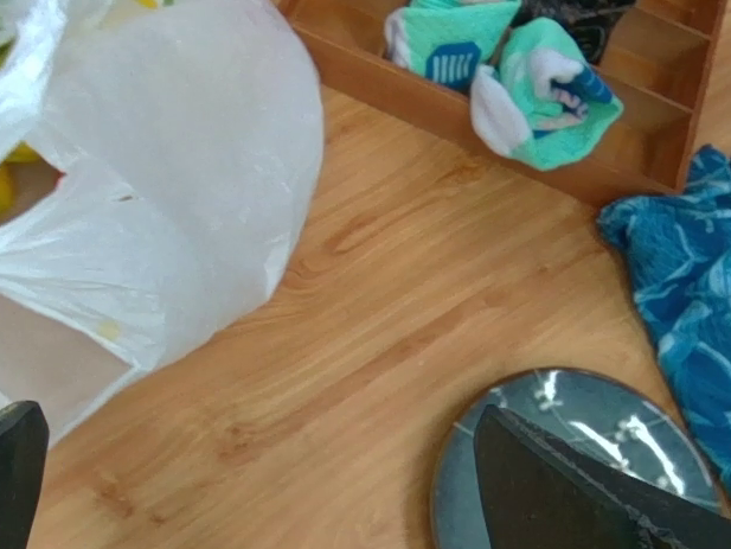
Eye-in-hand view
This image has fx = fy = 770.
Query: What is the depth separation between the spot at (122, 77) and the spot at (454, 104), the farther of the two? Tell me briefly.
Result: by 19.5 cm
Query: What is the depth separation between the spot at (14, 320) and the spot at (235, 209), the farther of the two? Tell me briefly.
Result: by 10.6 cm
Query: Report the depth value at the spot at (306, 293). Answer in a sentence.
Result: I'd say 56.9 cm.
Query: How far back from the lens is the spot at (121, 8)? Answer in a sentence.
Result: I'd estimate 46.0 cm.
Query: How far is the spot at (306, 293) away from the spot at (454, 104)? Tell me briefly.
Result: Roughly 19.1 cm.
Query: Taking depth into account, what's the distance between the spot at (122, 77) and the spot at (136, 357)? Tell me briefly.
Result: ~17.4 cm
Query: How far off is the spot at (121, 8) from the spot at (235, 209)? Tell me briefly.
Result: Close to 13.9 cm.
Query: How far into the scene is the spot at (136, 357), counting from the camera? Answer in a sentence.
Result: It's 34.6 cm away.
